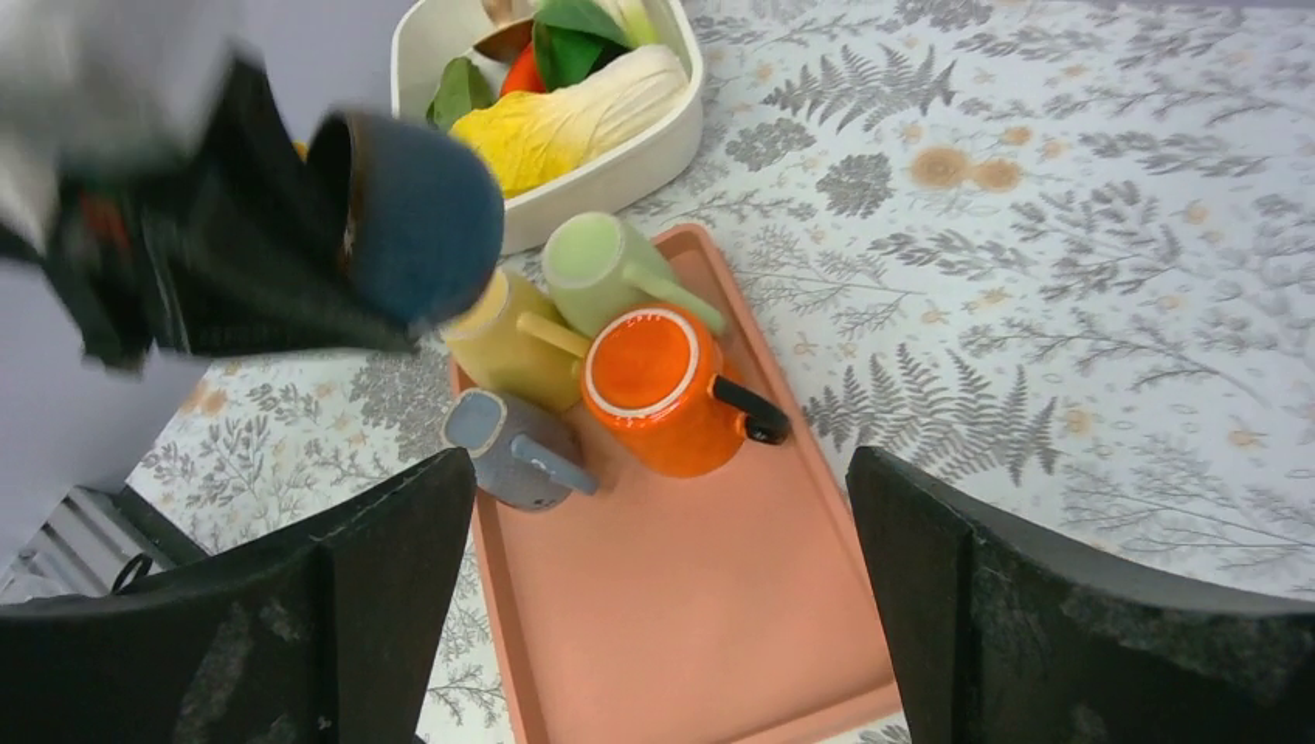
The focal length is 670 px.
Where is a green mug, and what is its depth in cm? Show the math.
Position in the image: (610, 272)
Edge pixels: (585, 333), (662, 257)
Size in the image = √((662 − 585)² + (333 − 257)²) = 108 px
True size ≈ 7.0 cm
Depth = focal length × true size ÷ size in the image = 670 × 7.0 ÷ 108 = 43.4 cm
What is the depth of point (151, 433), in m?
0.684
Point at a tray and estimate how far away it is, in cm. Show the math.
Position in the image: (683, 608)
Edge pixels: (478, 555), (826, 462)
Size in the image = √((826 − 478)² + (555 − 462)²) = 360 px
True size ≈ 23.3 cm
Depth = focal length × true size ÷ size in the image = 670 × 23.3 ÷ 360 = 43.4 cm
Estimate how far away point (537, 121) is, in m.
0.529
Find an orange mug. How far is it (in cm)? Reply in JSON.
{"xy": [669, 399], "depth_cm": 36.9}
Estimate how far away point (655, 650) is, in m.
0.401
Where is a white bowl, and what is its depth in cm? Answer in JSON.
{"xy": [568, 194], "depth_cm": 52.2}
